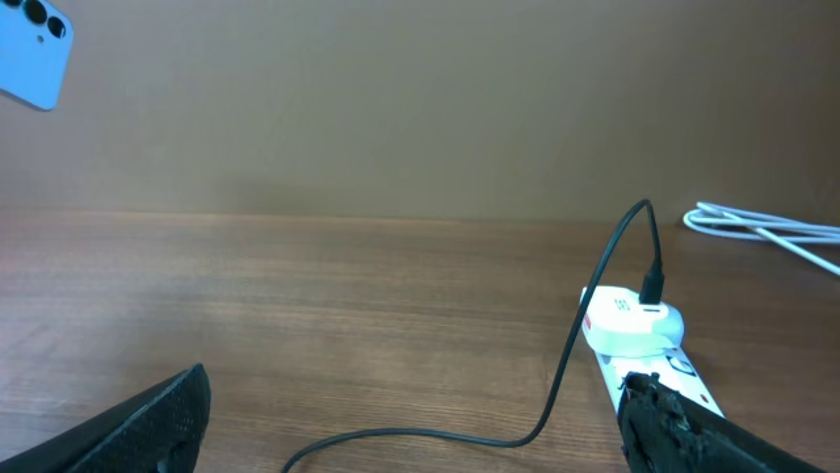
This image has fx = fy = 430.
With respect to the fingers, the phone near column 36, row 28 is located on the left.
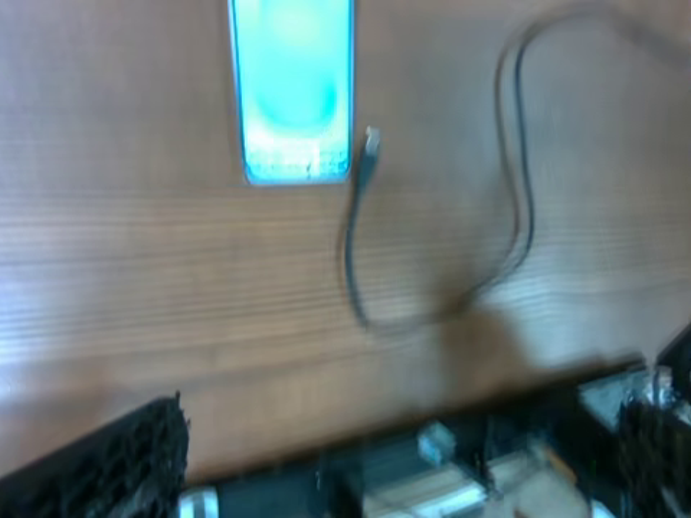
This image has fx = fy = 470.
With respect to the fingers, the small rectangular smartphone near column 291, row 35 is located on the left.
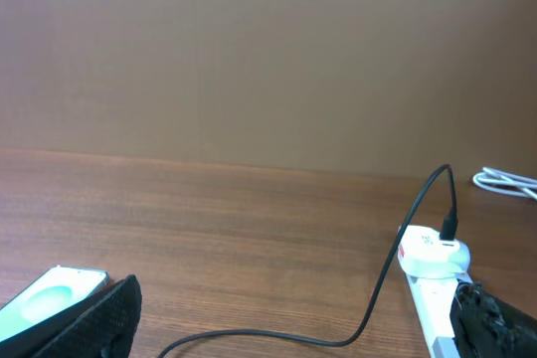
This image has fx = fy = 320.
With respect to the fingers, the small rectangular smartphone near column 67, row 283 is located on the left.
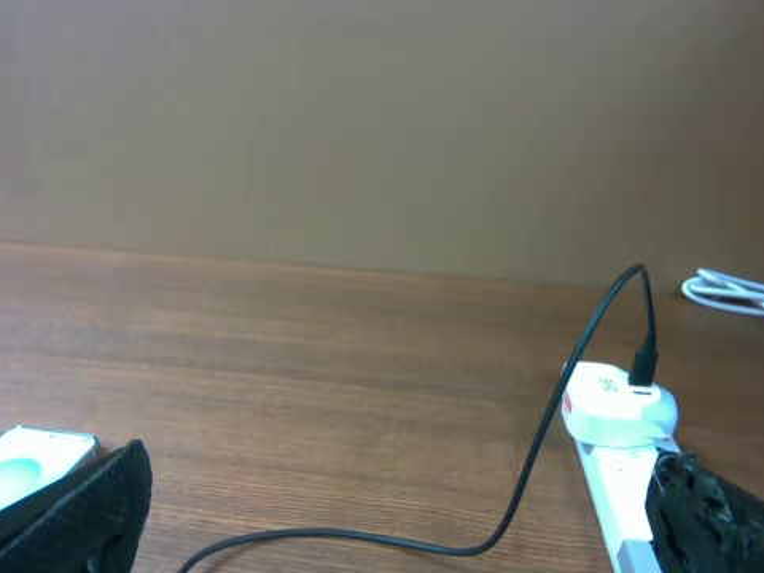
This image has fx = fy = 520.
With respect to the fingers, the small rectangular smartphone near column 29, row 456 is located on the left.
